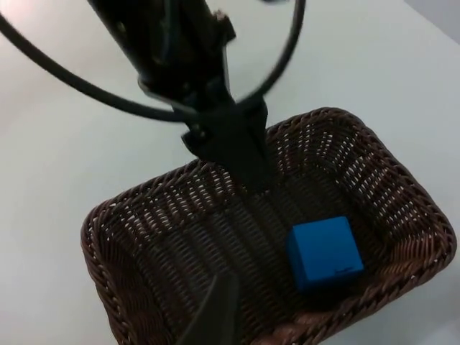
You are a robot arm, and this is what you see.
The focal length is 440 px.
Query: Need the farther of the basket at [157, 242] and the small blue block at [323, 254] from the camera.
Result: basket
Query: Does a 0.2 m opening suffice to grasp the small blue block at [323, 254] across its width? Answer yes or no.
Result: yes
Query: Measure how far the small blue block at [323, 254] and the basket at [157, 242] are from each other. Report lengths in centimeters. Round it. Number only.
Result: 17
